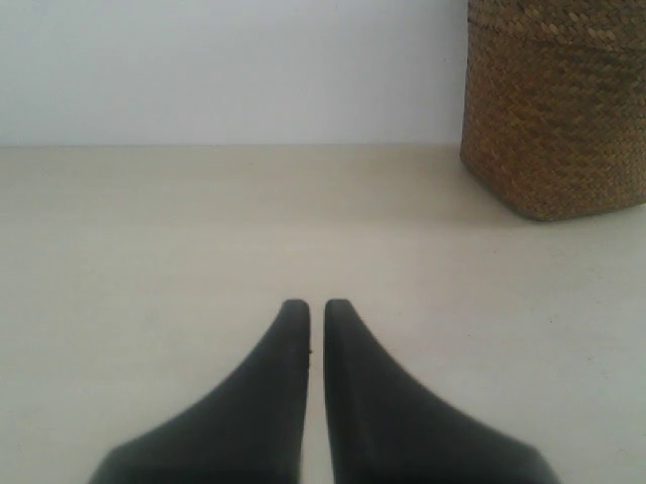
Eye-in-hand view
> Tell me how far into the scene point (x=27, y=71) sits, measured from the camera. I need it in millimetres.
609 millimetres.
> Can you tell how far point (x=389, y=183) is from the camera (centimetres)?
56.9 centimetres.
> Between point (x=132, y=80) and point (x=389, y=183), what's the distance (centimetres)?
33.9 centimetres.
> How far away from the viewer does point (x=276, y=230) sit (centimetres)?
49.1 centimetres.
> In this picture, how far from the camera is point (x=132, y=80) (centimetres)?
61.5 centimetres.
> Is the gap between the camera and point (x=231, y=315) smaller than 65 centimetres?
Yes.
